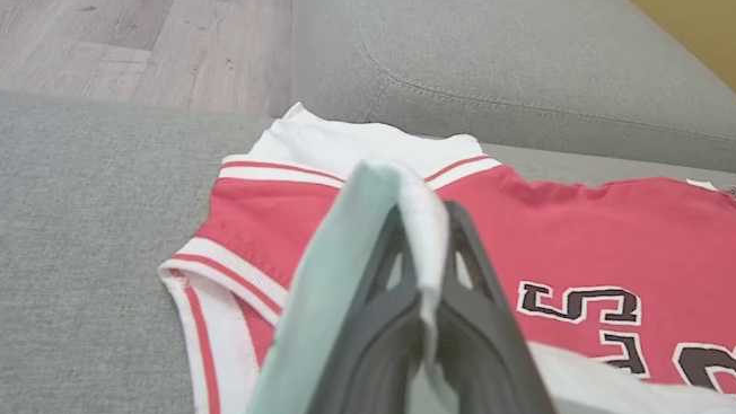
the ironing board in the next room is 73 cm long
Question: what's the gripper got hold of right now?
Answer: a pale, whitish piece of fabric

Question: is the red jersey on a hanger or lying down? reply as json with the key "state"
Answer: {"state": "lying down"}

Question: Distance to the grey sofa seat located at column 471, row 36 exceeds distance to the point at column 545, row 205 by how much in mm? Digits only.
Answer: 254

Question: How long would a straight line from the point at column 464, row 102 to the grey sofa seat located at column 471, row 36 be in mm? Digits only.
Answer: 97

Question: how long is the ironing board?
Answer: the ironing board is 73 cm long.

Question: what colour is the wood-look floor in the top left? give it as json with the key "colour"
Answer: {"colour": "greyish brown"}

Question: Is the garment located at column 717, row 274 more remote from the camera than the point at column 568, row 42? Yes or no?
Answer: no

